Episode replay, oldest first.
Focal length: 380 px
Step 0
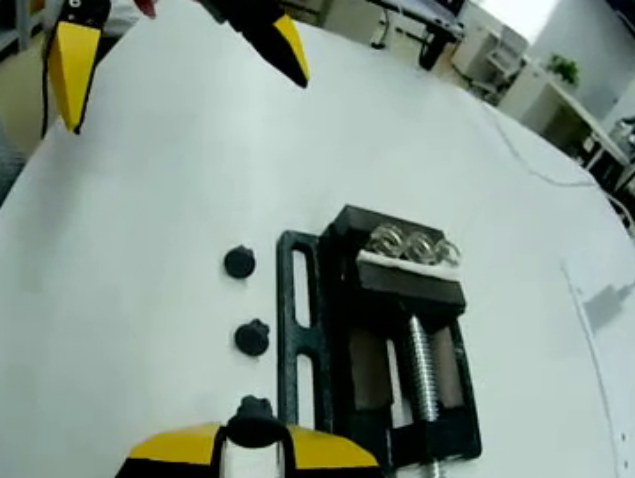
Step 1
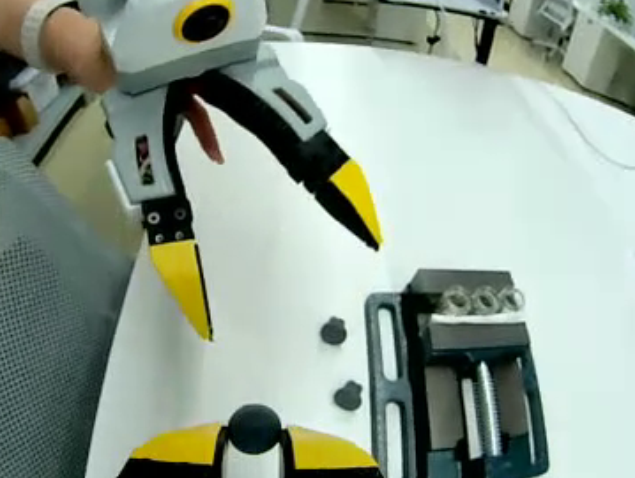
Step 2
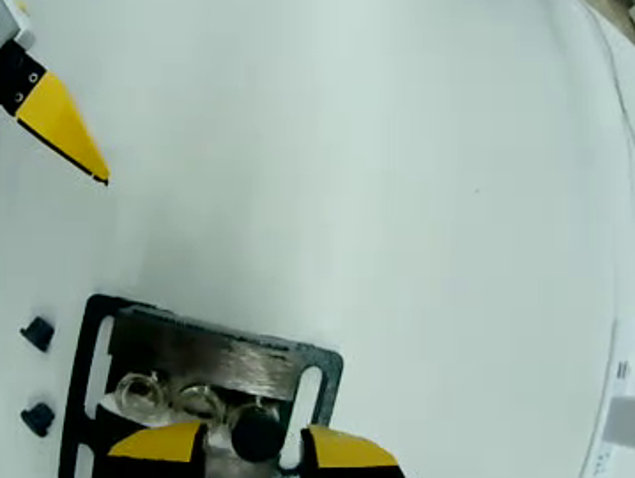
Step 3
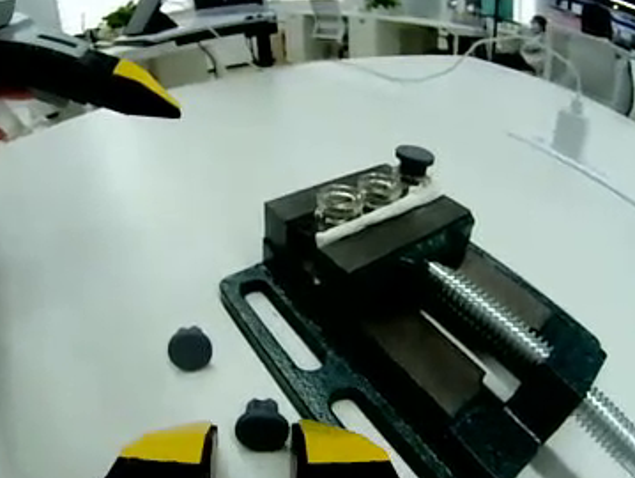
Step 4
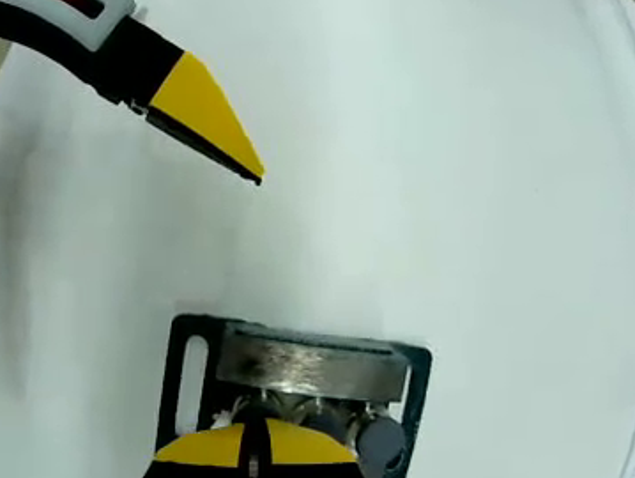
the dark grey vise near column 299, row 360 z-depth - 143 mm
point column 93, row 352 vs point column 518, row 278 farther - point column 518, row 278
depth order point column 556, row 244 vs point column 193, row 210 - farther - point column 556, row 244
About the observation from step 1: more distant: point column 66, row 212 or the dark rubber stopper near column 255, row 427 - point column 66, row 212
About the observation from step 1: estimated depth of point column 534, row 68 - 2754 mm
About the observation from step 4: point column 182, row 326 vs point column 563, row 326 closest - point column 182, row 326
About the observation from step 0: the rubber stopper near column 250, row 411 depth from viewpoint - 116 mm
